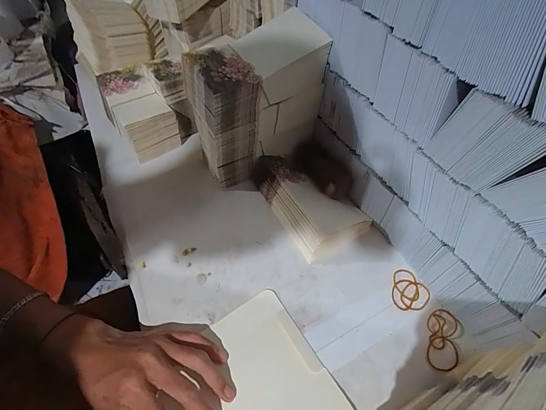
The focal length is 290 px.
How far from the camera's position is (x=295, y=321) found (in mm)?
340

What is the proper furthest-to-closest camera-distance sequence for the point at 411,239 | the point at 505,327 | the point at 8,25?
the point at 8,25
the point at 411,239
the point at 505,327

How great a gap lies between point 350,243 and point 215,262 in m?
0.184

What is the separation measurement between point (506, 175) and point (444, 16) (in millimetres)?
139

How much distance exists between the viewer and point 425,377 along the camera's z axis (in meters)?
0.307

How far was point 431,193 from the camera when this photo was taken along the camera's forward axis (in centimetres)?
30.8

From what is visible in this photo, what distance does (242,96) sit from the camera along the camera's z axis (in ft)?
1.060

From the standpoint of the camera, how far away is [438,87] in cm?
25.8

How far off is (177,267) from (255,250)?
106mm

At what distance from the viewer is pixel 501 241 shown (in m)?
0.258

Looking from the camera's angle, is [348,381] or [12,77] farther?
[12,77]

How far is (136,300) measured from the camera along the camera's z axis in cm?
36.2

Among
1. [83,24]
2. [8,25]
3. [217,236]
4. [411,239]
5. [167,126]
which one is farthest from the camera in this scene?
[8,25]

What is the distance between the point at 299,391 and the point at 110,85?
0.536 metres

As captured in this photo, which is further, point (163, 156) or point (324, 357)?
point (163, 156)

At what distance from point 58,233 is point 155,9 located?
24.79 inches

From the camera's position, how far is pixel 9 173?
0.647 meters

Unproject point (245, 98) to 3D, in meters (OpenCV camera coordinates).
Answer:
(-0.032, -0.122, 0.328)

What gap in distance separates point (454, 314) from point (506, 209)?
0.164 m

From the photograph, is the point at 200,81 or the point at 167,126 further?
the point at 167,126

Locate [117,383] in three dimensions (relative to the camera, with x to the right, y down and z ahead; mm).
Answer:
(-140, 160, 257)

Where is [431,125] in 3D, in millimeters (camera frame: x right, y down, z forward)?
(154, -77, 279)

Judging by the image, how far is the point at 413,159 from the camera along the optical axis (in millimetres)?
310
